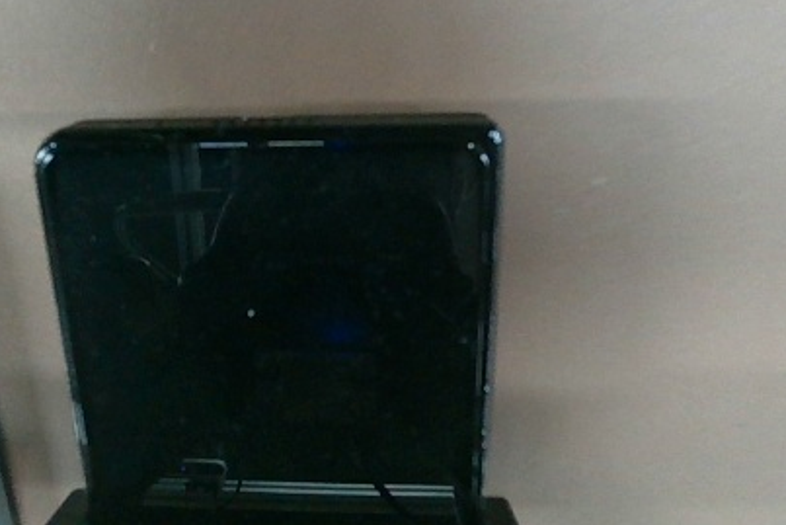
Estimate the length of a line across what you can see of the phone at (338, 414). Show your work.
True size: about 6.8 cm
Edges: (78, 414), (486, 414)
Size in pixels = 486 - 78 = 408 px
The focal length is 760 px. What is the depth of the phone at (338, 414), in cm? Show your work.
Depth = focal length * true size / size in pixels = 760 * 6.8 / 408 = 12.7 cm
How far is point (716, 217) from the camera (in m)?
0.153
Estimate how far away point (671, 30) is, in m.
0.140
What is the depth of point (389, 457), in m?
0.126
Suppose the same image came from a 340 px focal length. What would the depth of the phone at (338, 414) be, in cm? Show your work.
Depth = focal length * true size / size in pixels = 340 * 6.8 / 408 = 5.7 cm
